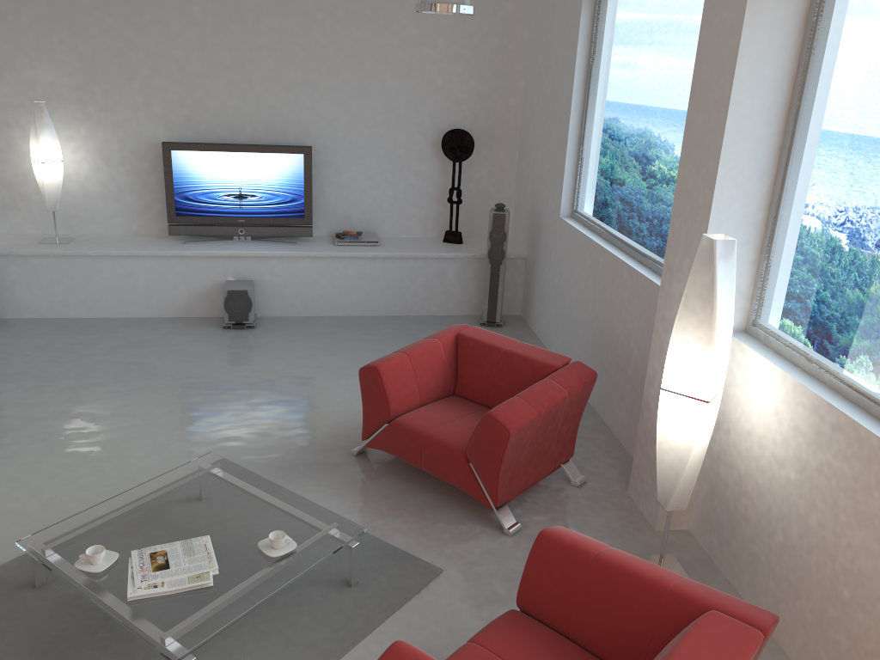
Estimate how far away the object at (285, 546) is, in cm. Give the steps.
Endpoints: (262, 552), (292, 539)
Real size ~ 15.2 cm
Size in pixels = sqrt((292 - 262)**2 + (552 - 539)**2) = 33 px
Focal length ~ 760 px
Depth = focal length * real size / size in pixels = 760 * 15.2 / 33 = 350.1 cm
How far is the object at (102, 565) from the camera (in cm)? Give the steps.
Endpoints: (76, 561), (116, 561)
Real size ~ 17.6 cm
Size in pixels = 116 - 76 = 40 px
Depth = focal length * real size / size in pixels = 760 * 17.6 / 40 = 334.4 cm
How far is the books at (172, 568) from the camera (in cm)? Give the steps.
Endpoints: (128, 576), (216, 559)
Real size ~ 39.5 cm
Size in pixels = sqrt((216 - 128)**2 + (576 - 559)**2) = 90 px
Depth = focal length * real size / size in pixels = 760 * 39.5 / 90 = 333.6 cm
